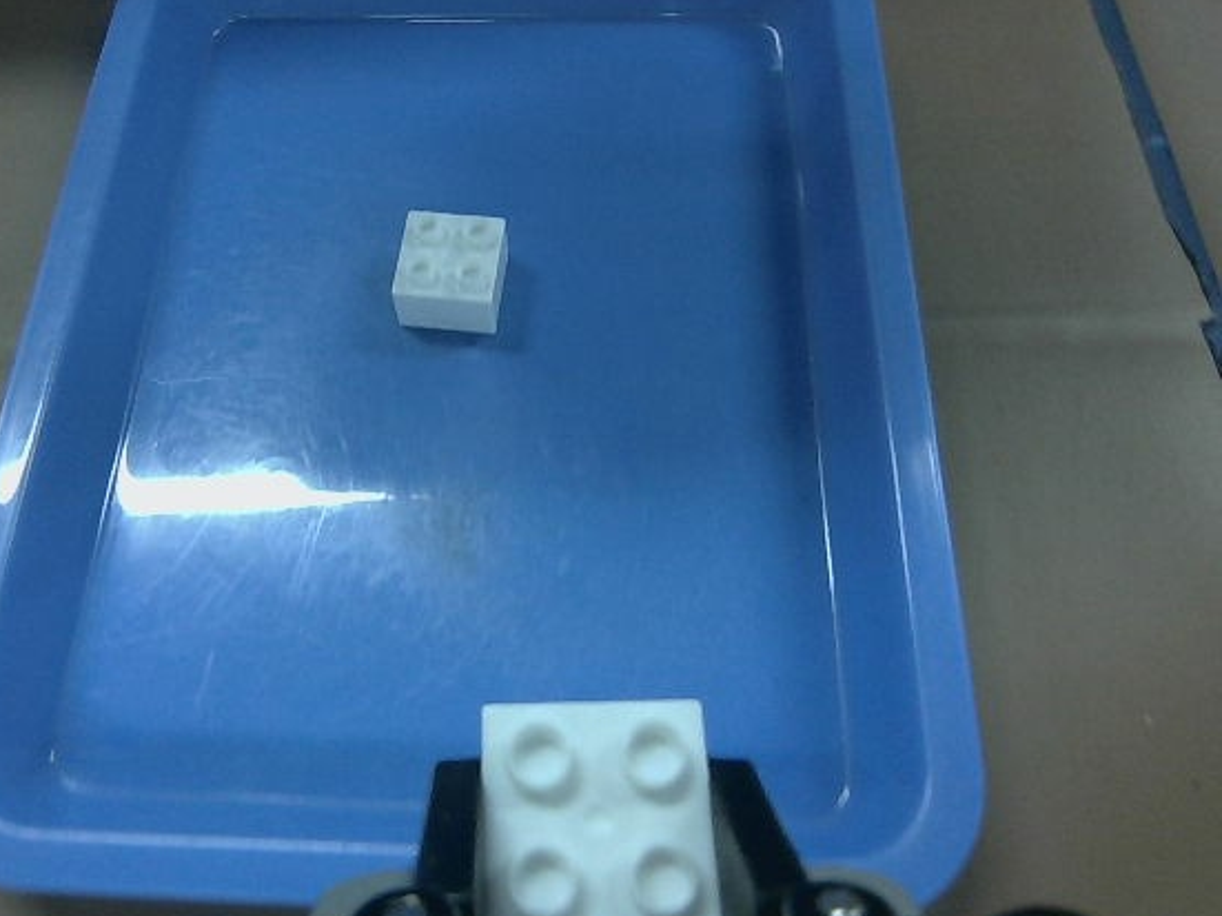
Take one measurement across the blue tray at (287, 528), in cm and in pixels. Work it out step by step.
True size ≈ 26.3 cm
Edge pixels: (3, 410), (928, 410)
Size in pixels = 928 - 3 = 925 px
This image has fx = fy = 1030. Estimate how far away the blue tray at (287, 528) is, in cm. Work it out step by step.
Distance from the camera = focal length * true size / size in pixels = 1030 * 26.3 / 925 = 29.3 cm
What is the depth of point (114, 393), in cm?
32.7
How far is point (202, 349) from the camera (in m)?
0.34
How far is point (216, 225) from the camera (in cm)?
36.0
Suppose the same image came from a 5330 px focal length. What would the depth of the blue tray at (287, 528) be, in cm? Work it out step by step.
Distance from the camera = focal length * true size / size in pixels = 5330 * 26.3 / 925 = 151.5 cm
